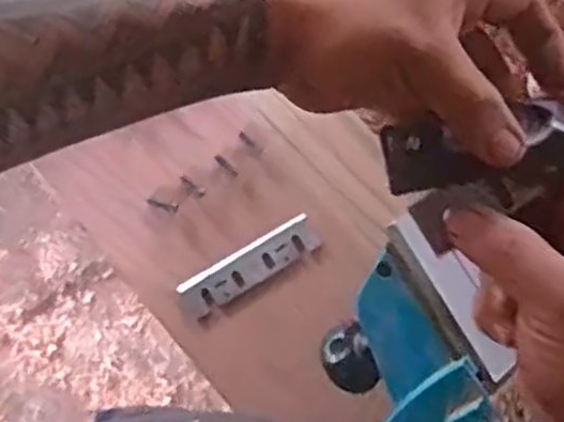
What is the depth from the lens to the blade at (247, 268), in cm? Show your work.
Edges: (182, 309), (314, 229)
Actual span parallel to the image plane ≈ 11.7 cm
Span in the image = √((314 - 182)² + (309 - 229)²) = 154 px
Focal length ≈ 760 px
Distance from the camera = focal length × actual span / span in the image = 760 × 11.7 / 154 = 57.7 cm
